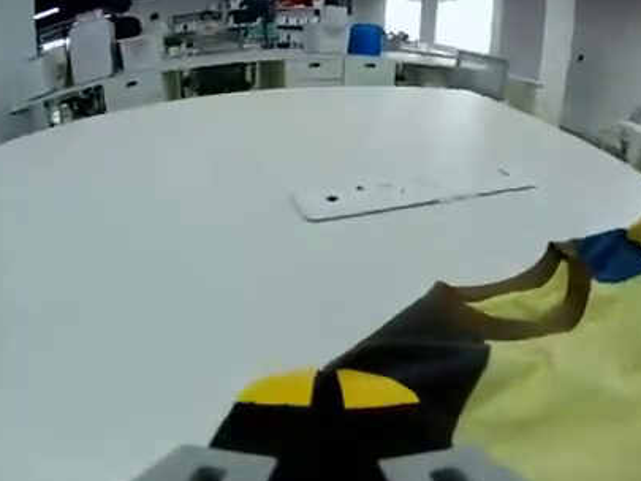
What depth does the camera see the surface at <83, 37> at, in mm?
Roughly 1349 mm.

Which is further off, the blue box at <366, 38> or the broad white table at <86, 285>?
The blue box.

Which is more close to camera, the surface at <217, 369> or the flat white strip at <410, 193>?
The surface at <217, 369>.

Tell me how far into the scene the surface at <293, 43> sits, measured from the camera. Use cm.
Roughly 485.8 cm.

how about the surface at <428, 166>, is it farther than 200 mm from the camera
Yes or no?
Yes.

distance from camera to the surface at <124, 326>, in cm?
Roughly 17.2 cm.

